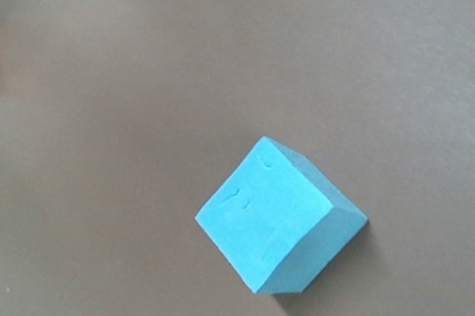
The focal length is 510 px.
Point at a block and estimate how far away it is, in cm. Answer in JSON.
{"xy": [276, 218], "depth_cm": 26.7}
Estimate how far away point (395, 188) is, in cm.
29.5
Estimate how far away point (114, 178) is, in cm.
41.1
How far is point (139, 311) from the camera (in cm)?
37.0
